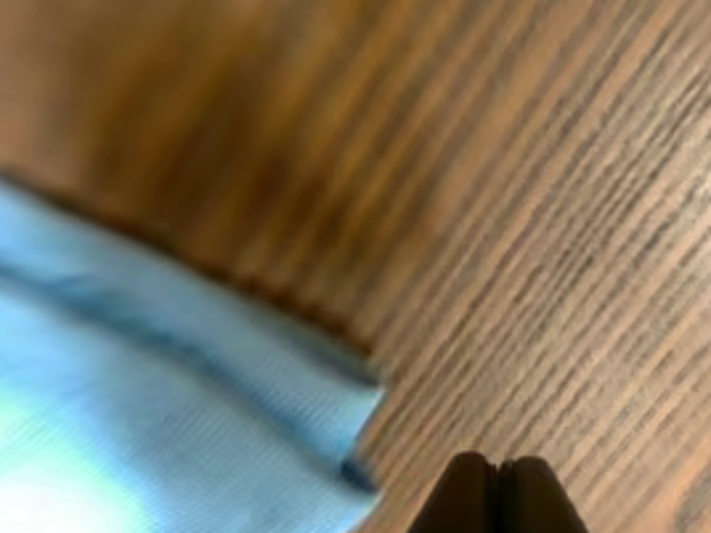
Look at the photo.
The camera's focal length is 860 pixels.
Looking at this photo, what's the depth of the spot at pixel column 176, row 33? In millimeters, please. Approx. 109 mm.
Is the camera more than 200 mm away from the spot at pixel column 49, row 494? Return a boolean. False
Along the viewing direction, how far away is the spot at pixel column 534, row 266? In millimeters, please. Approx. 121 mm.
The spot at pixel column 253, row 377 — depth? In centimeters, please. Approx. 12.8 cm.
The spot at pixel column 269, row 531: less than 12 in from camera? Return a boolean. True
